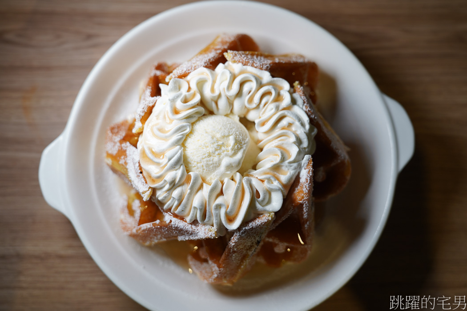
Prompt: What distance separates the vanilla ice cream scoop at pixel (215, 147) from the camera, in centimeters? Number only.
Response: 29.2

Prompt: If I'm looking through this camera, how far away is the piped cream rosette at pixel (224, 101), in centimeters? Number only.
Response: 30.3

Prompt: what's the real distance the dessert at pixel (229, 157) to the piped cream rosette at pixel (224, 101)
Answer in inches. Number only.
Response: 1.6

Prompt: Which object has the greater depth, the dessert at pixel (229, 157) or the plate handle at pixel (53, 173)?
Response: plate handle

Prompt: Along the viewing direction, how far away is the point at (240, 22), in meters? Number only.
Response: 0.363

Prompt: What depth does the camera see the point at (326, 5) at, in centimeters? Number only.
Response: 41.4

